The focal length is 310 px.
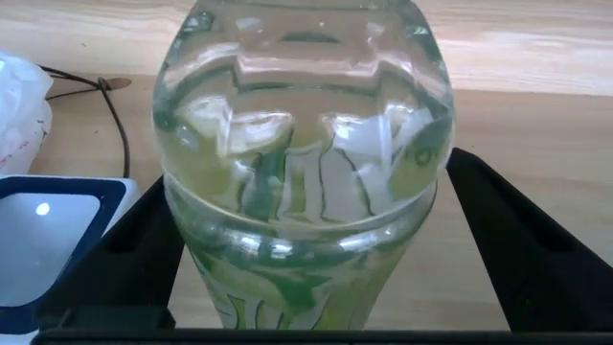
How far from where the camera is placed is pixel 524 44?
0.448m

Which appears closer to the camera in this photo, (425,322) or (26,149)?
(425,322)

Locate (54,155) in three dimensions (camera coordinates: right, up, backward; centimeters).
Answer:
(-26.6, 1.9, -33.7)

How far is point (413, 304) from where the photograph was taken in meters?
0.219

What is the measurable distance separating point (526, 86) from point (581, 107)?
0.078 m

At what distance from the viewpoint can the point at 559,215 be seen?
293 millimetres

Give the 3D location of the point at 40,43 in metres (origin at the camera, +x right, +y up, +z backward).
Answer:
(-0.409, 0.204, -0.492)

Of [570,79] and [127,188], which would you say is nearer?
[127,188]

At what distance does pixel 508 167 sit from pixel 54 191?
1.346 ft

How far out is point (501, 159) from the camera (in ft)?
1.165

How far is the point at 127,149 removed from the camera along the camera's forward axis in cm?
34.6

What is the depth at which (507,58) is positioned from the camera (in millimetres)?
463

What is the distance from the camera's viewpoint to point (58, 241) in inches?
6.72

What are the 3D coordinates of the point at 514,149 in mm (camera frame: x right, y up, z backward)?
(254, 29, -373)

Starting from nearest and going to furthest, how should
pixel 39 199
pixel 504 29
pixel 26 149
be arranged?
pixel 39 199 → pixel 26 149 → pixel 504 29

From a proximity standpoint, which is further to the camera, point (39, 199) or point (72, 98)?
point (72, 98)

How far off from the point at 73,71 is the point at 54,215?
1.452 feet

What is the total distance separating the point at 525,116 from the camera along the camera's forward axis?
434 mm

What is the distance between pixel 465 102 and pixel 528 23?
12.9 centimetres

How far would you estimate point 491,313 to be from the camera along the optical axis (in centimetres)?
21.6

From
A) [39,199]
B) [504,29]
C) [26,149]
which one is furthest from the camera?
[504,29]

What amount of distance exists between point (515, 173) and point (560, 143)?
0.353 feet

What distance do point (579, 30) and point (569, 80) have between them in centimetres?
7.6
